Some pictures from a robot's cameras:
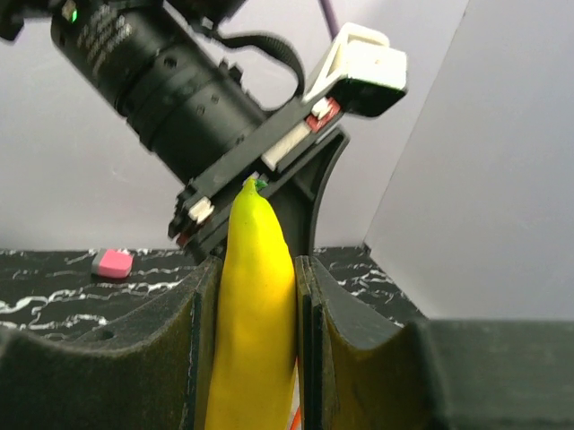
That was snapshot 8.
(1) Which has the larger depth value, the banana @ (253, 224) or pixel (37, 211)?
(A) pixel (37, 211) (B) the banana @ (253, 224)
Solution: (A)
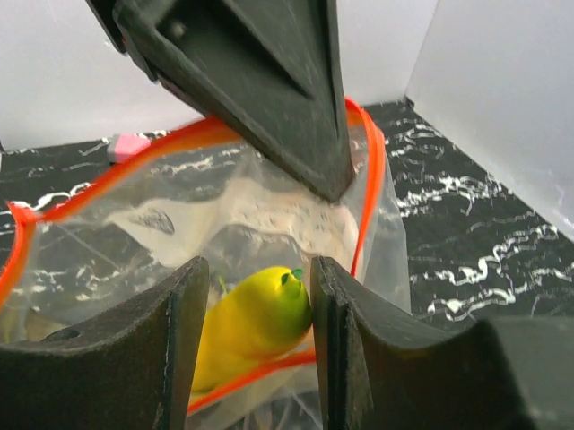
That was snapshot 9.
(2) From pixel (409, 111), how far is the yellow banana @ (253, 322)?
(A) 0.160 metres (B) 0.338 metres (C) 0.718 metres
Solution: (C)
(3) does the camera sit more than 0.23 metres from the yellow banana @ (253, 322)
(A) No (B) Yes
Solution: (A)
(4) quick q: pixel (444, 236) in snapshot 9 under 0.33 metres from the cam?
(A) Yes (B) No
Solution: (B)
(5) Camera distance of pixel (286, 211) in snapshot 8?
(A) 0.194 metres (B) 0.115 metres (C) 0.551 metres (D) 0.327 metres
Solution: (A)
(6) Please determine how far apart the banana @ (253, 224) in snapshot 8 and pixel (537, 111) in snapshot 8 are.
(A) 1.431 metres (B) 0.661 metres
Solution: (B)
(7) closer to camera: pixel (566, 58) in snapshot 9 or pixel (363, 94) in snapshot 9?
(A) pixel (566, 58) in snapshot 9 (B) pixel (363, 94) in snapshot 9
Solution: (A)
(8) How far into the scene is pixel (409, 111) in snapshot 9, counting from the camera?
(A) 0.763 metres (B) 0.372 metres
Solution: (A)
